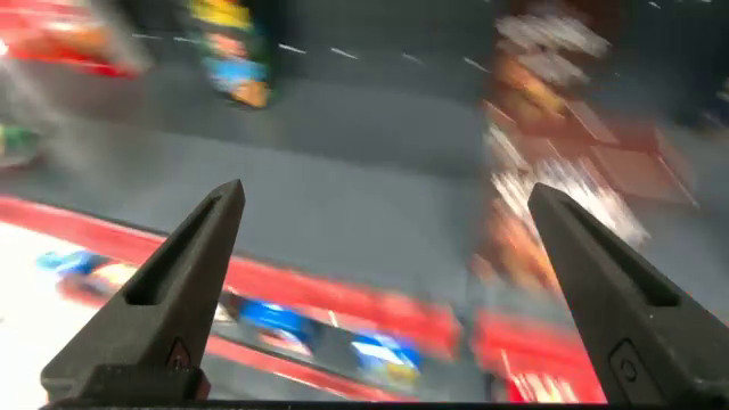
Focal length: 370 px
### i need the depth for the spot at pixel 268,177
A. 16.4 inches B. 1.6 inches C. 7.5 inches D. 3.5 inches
A.

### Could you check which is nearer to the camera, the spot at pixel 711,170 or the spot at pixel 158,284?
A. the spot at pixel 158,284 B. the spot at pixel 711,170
A.

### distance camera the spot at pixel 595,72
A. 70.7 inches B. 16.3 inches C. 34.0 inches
B.

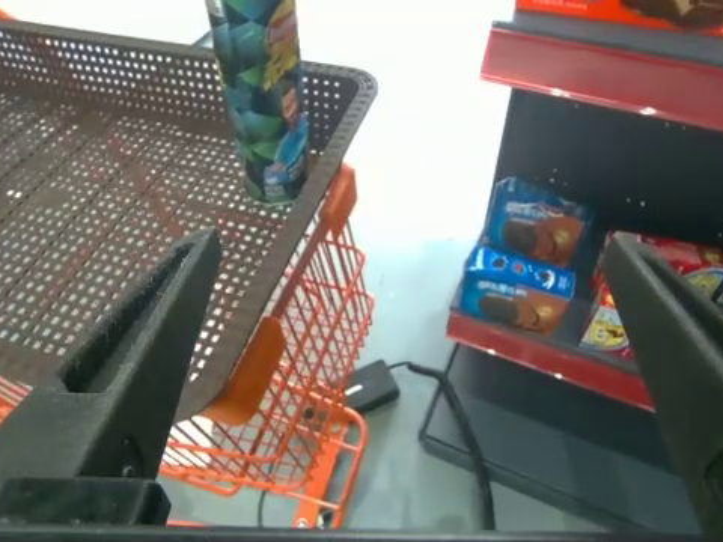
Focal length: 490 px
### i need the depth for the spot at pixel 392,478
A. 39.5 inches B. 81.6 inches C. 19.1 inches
A.

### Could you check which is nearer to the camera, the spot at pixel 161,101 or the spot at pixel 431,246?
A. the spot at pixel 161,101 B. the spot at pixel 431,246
A.

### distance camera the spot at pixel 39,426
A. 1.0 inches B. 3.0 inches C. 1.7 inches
B.

